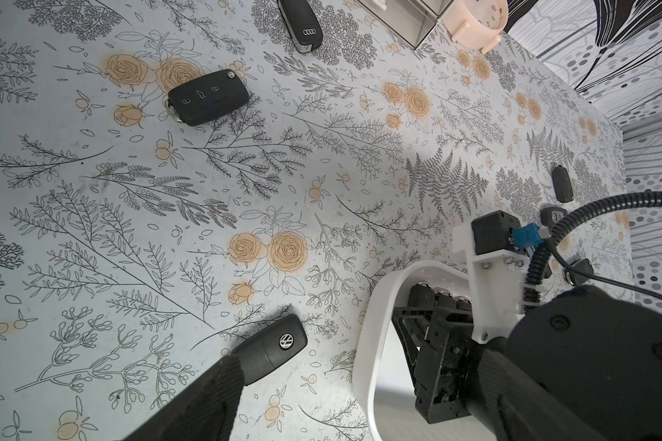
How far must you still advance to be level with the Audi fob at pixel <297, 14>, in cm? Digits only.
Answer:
28
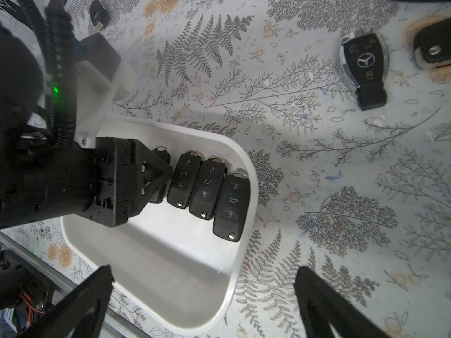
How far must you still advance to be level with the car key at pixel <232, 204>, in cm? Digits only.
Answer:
10
